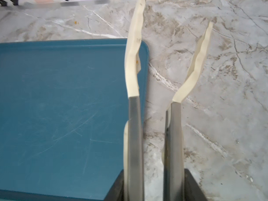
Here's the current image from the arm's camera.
Measured along the approach axis, the fingertips are short of the tray at pixel (39,110) by one hundred sixty-two millimetres.
